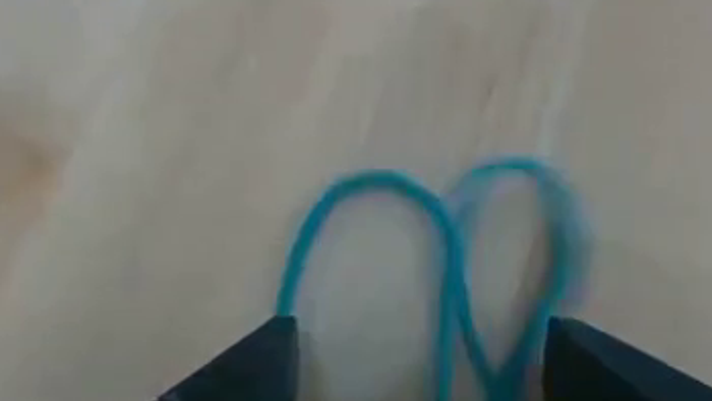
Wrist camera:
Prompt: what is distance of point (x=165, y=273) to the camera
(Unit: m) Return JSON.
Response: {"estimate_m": 0.119}

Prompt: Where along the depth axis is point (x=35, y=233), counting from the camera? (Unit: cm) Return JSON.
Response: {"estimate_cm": 12.3}

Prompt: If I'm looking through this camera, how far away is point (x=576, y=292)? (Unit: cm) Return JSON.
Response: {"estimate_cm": 11.3}

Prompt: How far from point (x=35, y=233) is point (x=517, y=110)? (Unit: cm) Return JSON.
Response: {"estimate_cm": 9.3}

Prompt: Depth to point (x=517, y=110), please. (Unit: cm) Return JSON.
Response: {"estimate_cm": 12.7}

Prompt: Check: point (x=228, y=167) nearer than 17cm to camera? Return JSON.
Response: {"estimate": true}

